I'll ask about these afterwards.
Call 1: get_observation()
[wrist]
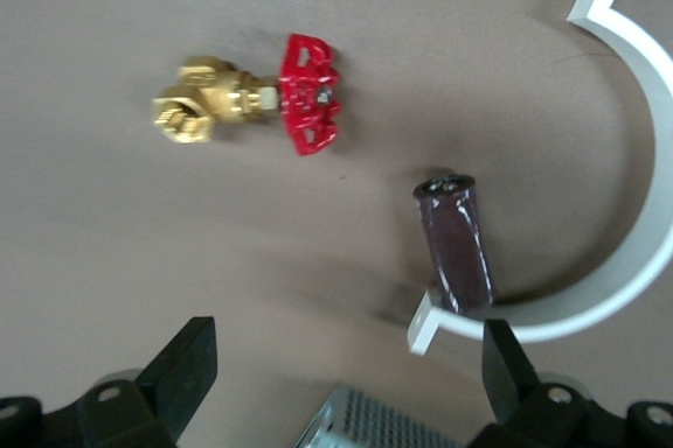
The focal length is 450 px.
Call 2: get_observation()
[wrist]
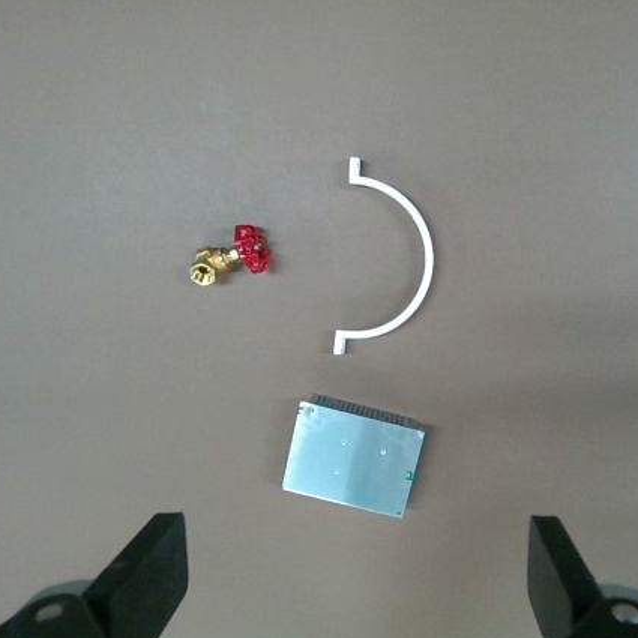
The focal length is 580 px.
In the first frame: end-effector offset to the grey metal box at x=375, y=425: right by 1cm, then down by 8cm, then forward by 8cm
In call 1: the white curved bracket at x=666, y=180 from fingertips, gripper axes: right by 15cm, then up by 5cm, then forward by 6cm
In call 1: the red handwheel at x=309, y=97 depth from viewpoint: 18cm
